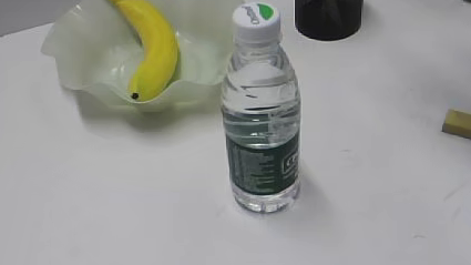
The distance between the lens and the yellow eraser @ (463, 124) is 0.496 m.
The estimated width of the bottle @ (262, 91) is 0.055 m.
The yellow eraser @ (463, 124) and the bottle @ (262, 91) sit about 0.225 m from each other.
